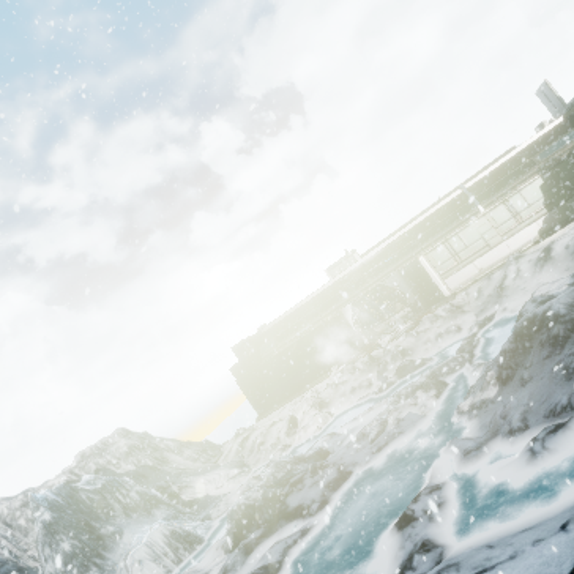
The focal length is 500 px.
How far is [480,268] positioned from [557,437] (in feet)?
60.4

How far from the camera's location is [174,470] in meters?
27.7

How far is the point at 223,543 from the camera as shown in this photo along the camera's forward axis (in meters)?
17.0

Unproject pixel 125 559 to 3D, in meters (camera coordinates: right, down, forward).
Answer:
(-6.12, 10.29, 18.75)

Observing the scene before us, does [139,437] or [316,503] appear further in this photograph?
[139,437]

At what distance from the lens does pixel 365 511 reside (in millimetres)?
13408

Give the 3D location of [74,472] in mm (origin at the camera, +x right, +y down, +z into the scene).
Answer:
(-12029, 10523, 28010)

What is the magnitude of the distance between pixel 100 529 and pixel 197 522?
4.72m

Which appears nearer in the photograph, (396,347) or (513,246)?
(396,347)

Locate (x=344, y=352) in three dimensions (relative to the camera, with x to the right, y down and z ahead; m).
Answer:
(3.42, 4.02, 30.71)

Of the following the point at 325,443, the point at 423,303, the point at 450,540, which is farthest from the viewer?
the point at 423,303

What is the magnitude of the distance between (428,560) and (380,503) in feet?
14.2

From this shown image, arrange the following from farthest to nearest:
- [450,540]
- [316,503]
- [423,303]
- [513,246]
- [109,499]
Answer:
[423,303]
[513,246]
[109,499]
[316,503]
[450,540]

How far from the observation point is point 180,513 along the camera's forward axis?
2276 cm

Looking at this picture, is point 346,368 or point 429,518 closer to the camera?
point 429,518

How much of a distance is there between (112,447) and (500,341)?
21872 mm

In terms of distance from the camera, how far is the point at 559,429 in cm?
1042

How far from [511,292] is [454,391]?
7.76 metres

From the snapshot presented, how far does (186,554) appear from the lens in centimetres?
1842

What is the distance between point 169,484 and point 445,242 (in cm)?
1938

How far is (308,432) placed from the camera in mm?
24097

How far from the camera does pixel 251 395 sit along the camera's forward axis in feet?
107

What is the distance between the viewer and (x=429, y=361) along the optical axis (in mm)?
22356
